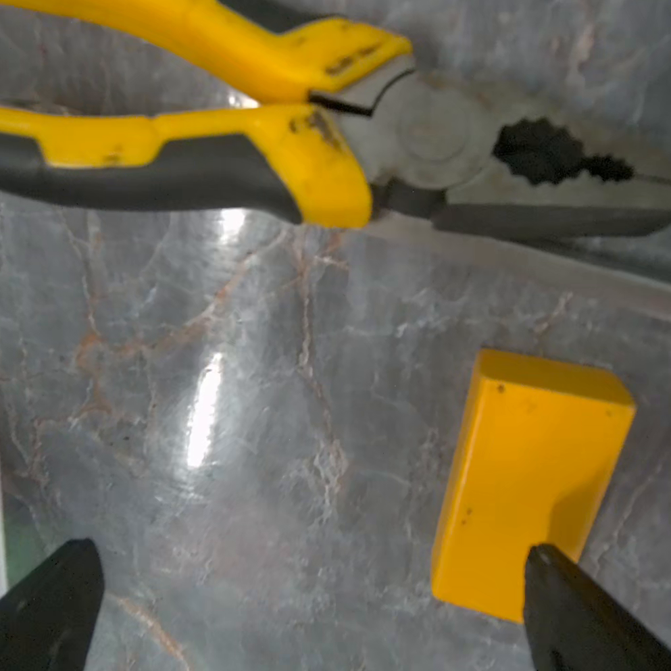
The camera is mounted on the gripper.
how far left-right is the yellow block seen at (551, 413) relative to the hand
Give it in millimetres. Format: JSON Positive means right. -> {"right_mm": 50}
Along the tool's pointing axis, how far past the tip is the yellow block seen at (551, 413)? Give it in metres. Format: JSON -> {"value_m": 0.011}
